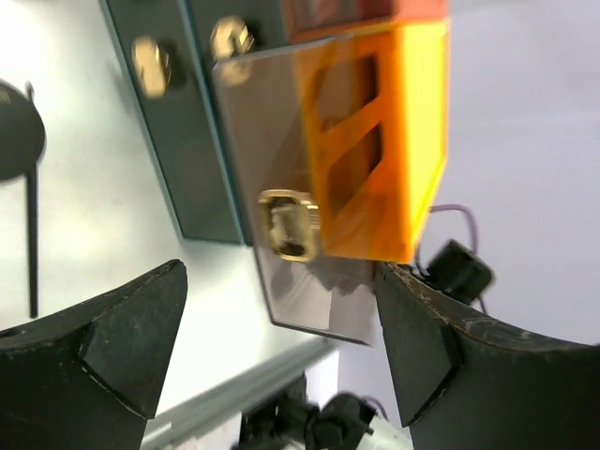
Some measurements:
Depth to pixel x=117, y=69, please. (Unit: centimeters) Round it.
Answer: 31 centimeters
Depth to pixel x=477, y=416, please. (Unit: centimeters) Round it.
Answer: 7 centimeters
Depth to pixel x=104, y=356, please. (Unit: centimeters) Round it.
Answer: 9 centimeters
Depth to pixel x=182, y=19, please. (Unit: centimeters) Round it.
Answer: 27 centimeters
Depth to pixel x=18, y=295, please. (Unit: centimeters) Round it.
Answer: 25 centimeters
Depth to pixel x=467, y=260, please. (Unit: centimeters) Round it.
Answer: 44 centimeters
